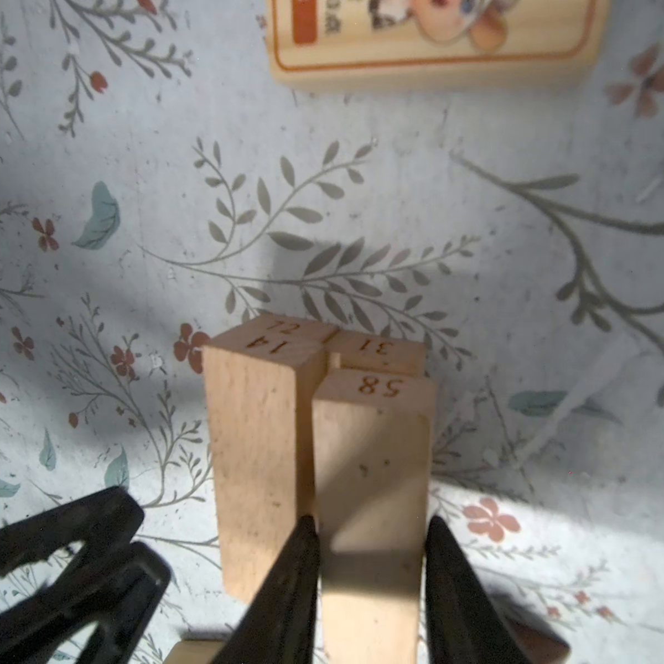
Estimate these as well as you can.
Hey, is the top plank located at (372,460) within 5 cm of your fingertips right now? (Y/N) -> Y
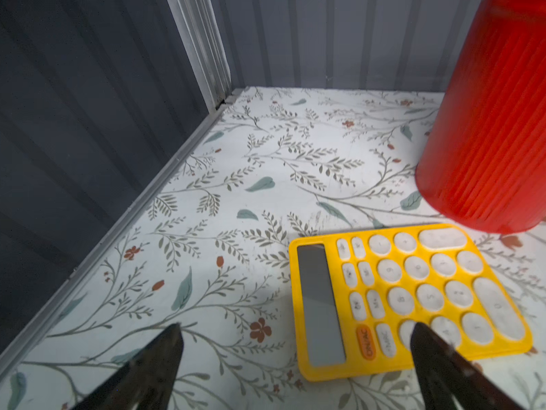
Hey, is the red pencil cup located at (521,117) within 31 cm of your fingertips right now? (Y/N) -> Y
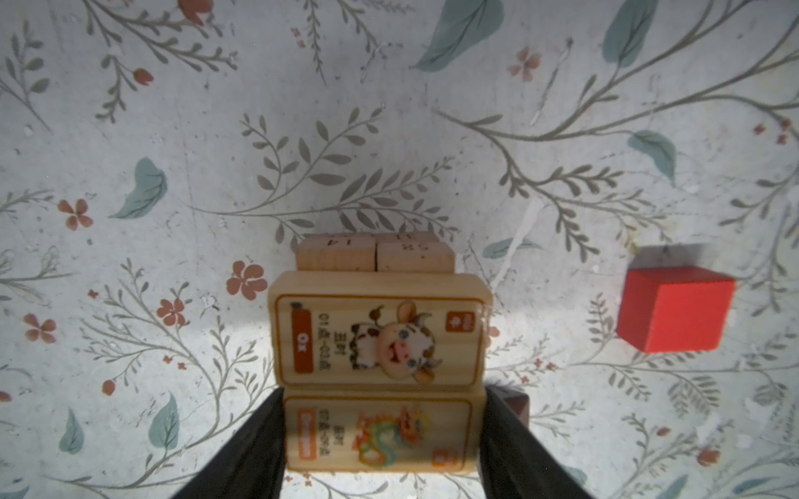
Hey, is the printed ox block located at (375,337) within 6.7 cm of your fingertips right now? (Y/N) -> Y
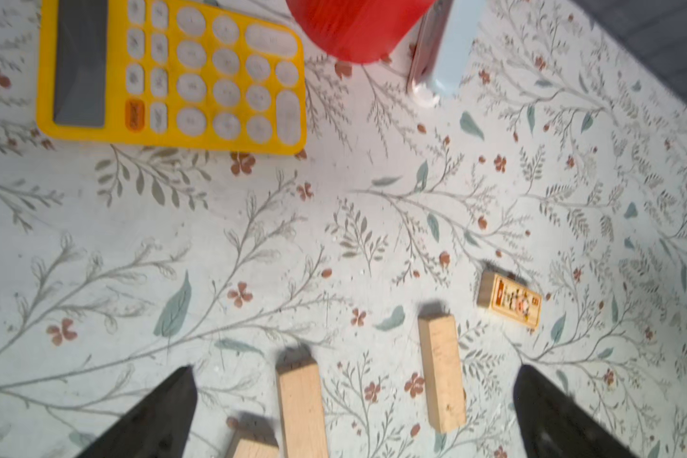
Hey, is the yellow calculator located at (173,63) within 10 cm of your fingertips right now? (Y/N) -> N
